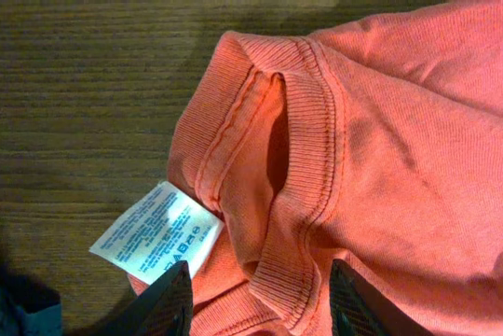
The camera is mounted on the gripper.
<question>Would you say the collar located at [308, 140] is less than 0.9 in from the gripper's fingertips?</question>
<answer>nope</answer>
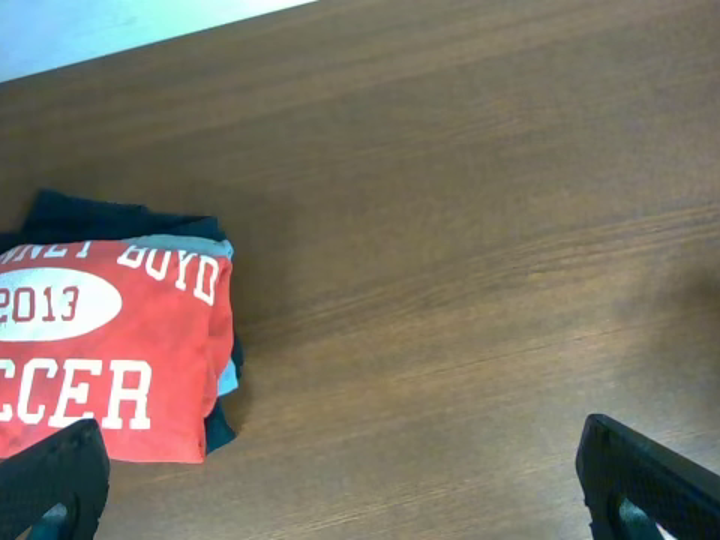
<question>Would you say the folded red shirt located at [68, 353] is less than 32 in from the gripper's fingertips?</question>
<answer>yep</answer>
